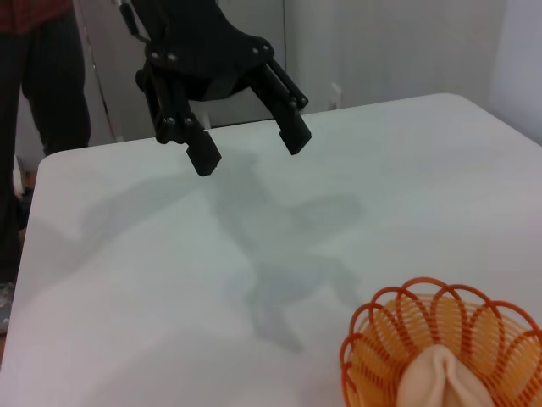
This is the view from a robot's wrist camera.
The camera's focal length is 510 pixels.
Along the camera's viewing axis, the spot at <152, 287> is 395 mm out.
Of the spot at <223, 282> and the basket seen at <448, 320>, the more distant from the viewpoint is the spot at <223, 282>.
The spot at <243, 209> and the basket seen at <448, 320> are 211 mm apart.
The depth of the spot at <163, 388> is 323 mm.
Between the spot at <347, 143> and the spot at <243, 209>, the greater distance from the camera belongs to the spot at <347, 143>.
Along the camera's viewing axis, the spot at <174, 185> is 510 mm out.
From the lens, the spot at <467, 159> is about 544 mm away.
